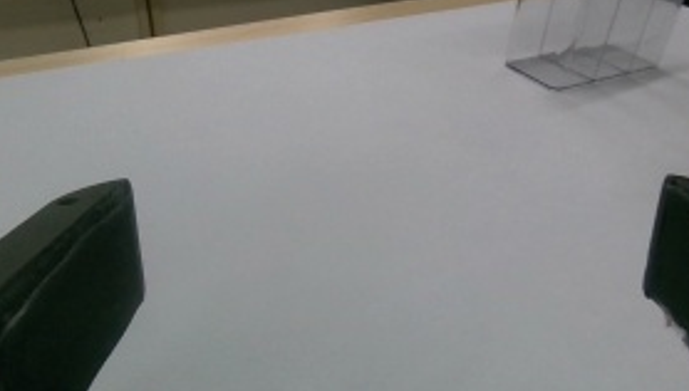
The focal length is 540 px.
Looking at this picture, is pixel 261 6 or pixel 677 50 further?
pixel 261 6

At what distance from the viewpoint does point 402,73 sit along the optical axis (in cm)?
41.7

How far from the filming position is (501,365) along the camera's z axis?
20.5 cm

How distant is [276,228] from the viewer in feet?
0.856

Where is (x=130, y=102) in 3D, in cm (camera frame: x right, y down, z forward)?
(-14.3, -6.2, 35.5)

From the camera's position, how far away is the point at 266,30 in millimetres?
538

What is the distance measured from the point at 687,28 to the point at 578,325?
1.522 feet

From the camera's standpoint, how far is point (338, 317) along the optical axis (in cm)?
22.0

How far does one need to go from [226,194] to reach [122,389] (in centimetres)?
11.6

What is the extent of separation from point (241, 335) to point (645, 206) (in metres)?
0.223

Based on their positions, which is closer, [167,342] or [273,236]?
[167,342]

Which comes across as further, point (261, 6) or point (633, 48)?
point (261, 6)

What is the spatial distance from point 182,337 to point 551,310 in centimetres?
15.0

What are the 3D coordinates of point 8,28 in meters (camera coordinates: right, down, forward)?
(-0.812, -0.404, 1.264)

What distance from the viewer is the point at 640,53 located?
0.427 m

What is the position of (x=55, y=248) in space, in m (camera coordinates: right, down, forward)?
(-0.036, 0.007, 0.067)

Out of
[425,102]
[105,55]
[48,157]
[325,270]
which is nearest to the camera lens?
[325,270]

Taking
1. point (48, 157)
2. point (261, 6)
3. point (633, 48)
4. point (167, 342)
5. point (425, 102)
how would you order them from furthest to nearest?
point (261, 6), point (633, 48), point (425, 102), point (48, 157), point (167, 342)

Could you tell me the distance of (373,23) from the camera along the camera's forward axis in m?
0.507

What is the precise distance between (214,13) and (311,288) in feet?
4.861

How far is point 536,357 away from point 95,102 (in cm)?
30.5

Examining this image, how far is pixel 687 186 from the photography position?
84 millimetres

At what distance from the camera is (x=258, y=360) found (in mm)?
202
